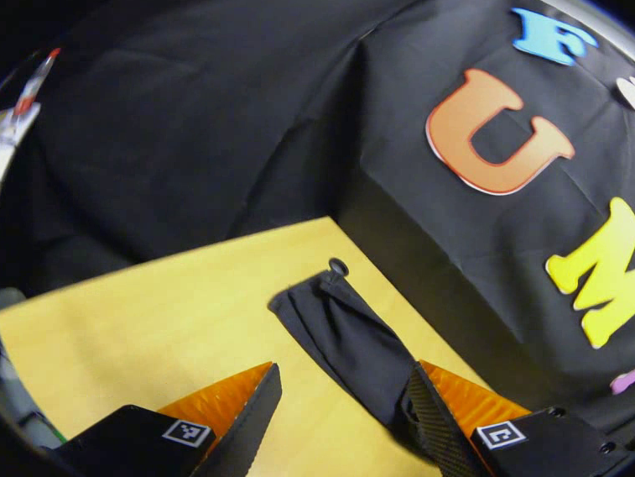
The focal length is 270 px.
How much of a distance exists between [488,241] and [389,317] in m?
0.289

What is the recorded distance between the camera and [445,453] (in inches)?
2.46

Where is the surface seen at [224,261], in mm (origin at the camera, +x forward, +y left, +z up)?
(408, 149, -39)

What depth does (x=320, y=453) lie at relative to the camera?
8.90 inches

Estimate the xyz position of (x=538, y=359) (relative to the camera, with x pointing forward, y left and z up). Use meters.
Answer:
(0.435, -0.546, -0.337)

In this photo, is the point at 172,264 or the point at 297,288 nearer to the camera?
the point at 172,264

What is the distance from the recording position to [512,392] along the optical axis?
1.579ft

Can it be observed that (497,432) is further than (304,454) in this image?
No

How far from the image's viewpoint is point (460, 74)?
17.54 inches

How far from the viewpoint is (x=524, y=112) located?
1.287 ft

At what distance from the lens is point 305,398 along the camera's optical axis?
29.1 centimetres

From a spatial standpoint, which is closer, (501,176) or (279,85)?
(501,176)

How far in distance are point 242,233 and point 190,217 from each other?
0.184 meters

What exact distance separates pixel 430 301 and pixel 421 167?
1.198 ft

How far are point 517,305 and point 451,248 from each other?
22.1 cm

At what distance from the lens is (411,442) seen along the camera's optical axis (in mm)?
288

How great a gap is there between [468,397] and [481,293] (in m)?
0.514

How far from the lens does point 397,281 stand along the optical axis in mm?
657

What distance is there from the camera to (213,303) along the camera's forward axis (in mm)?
336

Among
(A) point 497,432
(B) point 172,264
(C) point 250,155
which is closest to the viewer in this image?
(A) point 497,432

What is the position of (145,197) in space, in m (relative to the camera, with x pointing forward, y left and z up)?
(0.585, 0.446, 0.128)

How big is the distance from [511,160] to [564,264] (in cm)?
27.8

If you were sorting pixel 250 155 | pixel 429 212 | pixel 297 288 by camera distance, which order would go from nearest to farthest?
pixel 297 288 < pixel 429 212 < pixel 250 155
